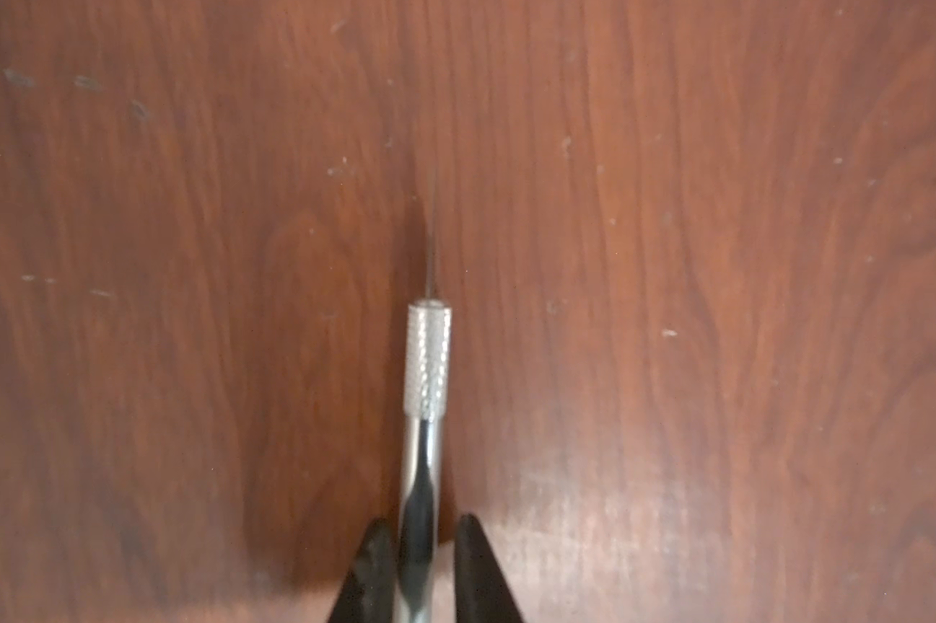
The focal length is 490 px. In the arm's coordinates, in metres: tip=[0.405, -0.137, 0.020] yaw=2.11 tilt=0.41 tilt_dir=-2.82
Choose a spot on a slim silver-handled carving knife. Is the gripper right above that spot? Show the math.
Slim silver-handled carving knife: pixel (425, 409)
Where the gripper would land: (427, 532)
Gap right in the picture ≈ -0.001 m
Gap up in the picture ≈ 0.024 m
Picture right, in the arm's axes = (cos(yaw), sin(yaw)) = (cos(2.11), sin(2.11)) = (-0.513, 0.858)
Picture up, in the arm's axes = (-sin(yaw), cos(yaw)) = (-0.858, -0.513)
Move = gap right × picture right + gap up × picture up = -0.001 × (-0.513, 0.858) + 0.024 × (-0.858, -0.513) = (-0.020, -0.013) m
Target = tip + move = (0.405, -0.137) + (-0.020, -0.013) = (0.385, -0.150) m
Distance to move = √((-0.020)² + (-0.013)²) = 0.024 m
Lined up (within 0.02 m)? 0.024 ≥ 0.02, so no
